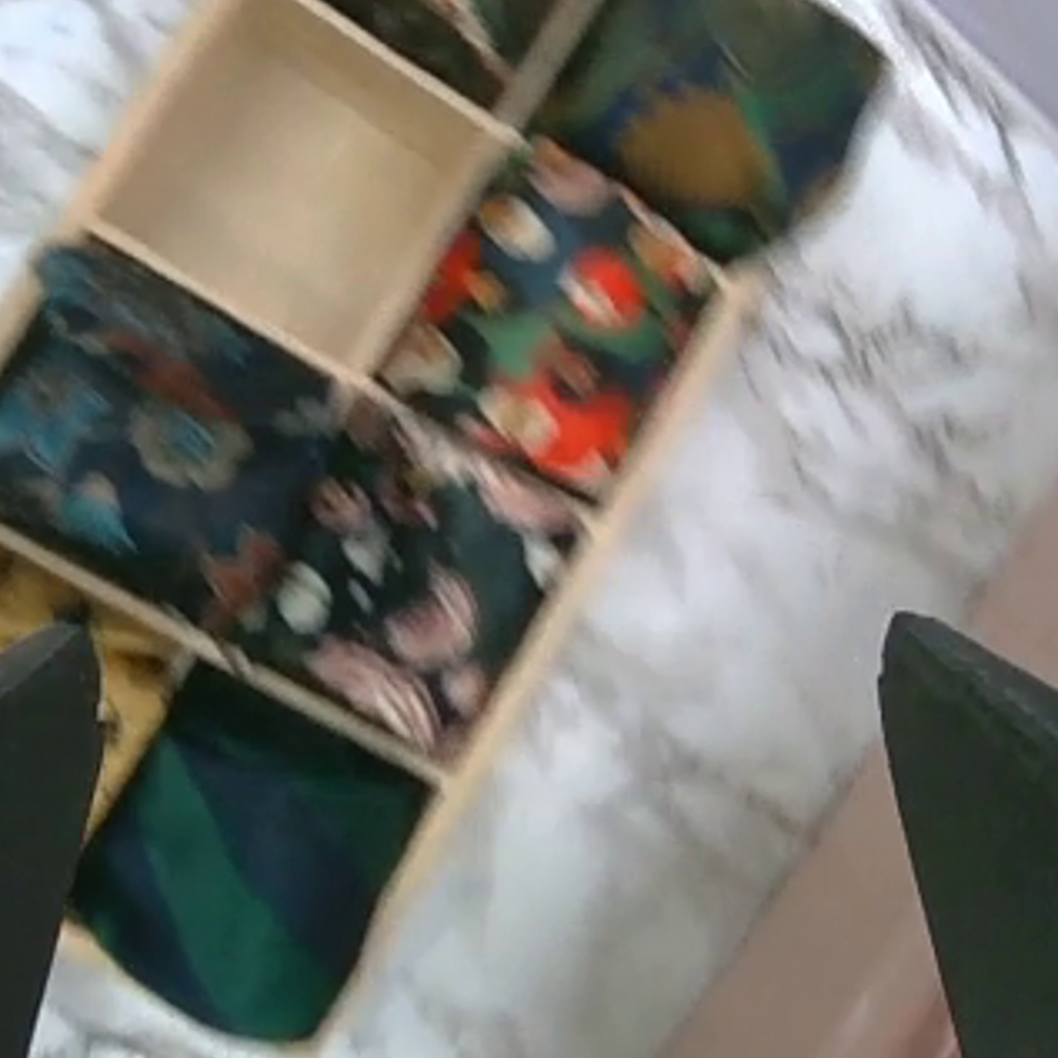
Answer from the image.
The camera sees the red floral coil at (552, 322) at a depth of 0.31 m.
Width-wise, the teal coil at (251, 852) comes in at 0.06 m.
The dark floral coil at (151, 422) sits 0.29 m from the camera.
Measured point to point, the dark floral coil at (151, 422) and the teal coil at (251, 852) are 0.10 m apart.
